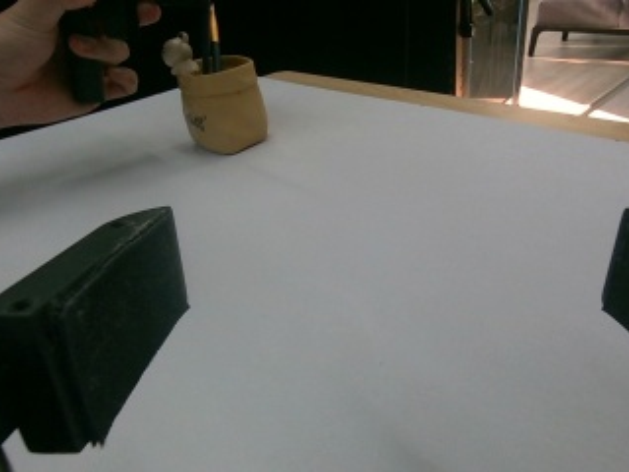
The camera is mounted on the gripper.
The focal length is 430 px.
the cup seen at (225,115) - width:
76 mm
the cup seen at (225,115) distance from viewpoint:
392 mm
